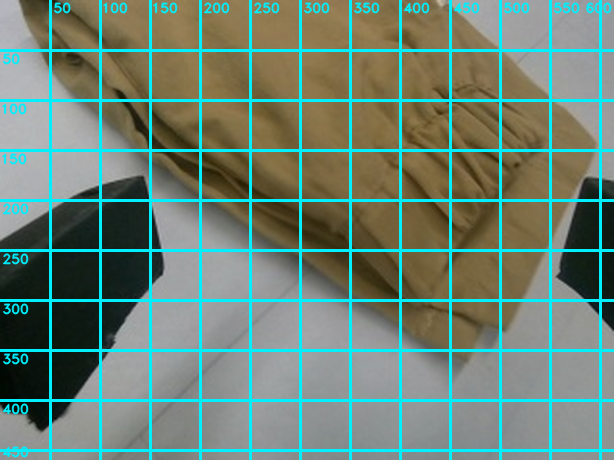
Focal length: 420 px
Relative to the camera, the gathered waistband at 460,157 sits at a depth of 14.5cm.
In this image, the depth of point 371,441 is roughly 13.7cm.
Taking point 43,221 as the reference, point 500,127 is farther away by 7.4cm.
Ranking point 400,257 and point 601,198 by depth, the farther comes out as point 400,257.
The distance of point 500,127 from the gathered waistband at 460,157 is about 1.9cm.
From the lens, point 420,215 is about 14.1cm away.
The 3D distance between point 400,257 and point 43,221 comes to 10.0cm.
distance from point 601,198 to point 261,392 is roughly 11.3cm
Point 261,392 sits 14.0cm from the camera.
